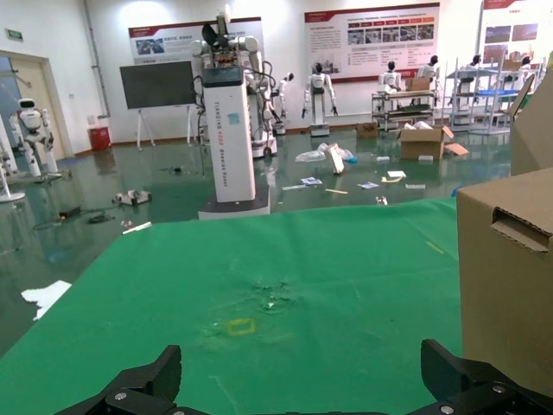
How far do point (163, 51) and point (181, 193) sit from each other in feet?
11.555

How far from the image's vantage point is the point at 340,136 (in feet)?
20.387

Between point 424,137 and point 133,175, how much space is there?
4.034 m

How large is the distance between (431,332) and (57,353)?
0.461 metres

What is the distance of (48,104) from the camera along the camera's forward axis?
234.52 inches

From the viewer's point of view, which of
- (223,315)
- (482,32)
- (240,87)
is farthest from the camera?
(482,32)

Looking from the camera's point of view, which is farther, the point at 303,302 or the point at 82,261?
the point at 82,261

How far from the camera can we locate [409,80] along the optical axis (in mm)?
5802

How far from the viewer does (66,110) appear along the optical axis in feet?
20.261

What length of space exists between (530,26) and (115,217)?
7059 millimetres

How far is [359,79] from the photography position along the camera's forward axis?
20.428 feet

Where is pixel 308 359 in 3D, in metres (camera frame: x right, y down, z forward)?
(0.039, 0.174, 0.384)

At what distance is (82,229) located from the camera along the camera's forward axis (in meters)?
3.018

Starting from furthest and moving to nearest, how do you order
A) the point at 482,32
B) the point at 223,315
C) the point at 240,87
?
the point at 482,32 > the point at 240,87 > the point at 223,315

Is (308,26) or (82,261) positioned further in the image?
(308,26)

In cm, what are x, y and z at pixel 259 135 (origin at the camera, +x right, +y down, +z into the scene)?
(-19.8, -94.9, 456.9)

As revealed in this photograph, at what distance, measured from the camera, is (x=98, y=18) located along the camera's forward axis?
6227mm

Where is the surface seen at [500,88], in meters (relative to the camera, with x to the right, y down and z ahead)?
(3.501, -1.814, 5.186)

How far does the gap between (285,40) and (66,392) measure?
6467 millimetres

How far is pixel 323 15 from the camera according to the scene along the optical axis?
5.911 metres

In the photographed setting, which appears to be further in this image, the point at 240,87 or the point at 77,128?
the point at 77,128

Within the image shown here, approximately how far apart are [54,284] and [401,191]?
2.911m

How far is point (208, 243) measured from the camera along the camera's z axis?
67.7cm
